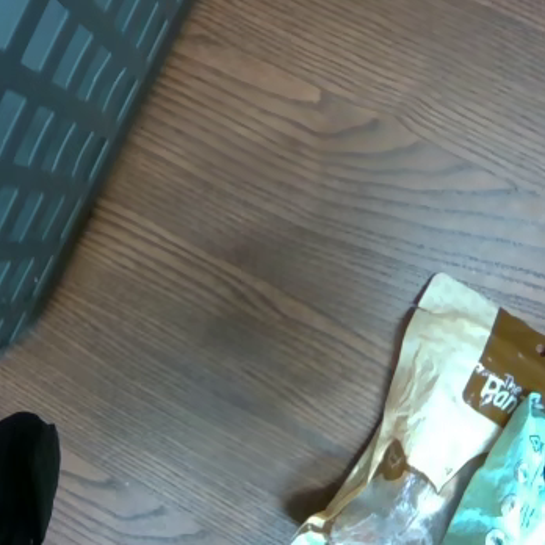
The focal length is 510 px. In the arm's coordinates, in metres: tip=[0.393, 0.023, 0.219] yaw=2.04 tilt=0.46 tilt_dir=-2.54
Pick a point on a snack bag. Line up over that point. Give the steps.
Snack bag: pixel (478, 420)
Going straight down, the gripper lands at: (316, 319)
Offset right in the picture ~ 0.090 m
Offset up in the picture ~ -0.051 m
Picture right, in the arm's axes = (cos(yaw), sin(yaw)) = (cos(2.04), sin(2.04)) = (-0.452, 0.892)
Picture up, in the arm's axes = (-sin(yaw), cos(yaw)) = (-0.892, -0.452)
Move = offset right * picture right + offset up * picture up = 0.090 * (-0.452, 0.892) + (-0.051) * (-0.892, -0.452) = (0.005, 0.103) m
Target = tip + move = (0.393, 0.023) + (0.005, 0.103) = (0.398, 0.126) m
Distance to move = sqrt(0.005**2 + 0.103**2) = 0.103 m
Lined up to begin with (within 0.02 m)? 0.103 >= 0.02, so no
